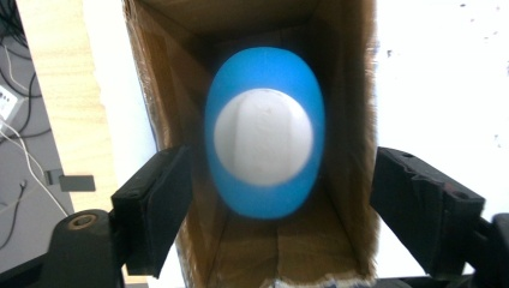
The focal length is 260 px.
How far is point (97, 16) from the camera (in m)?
0.271
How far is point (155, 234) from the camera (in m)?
0.069
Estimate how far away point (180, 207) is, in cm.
8.7
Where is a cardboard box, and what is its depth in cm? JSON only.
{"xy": [321, 25], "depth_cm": 18.0}
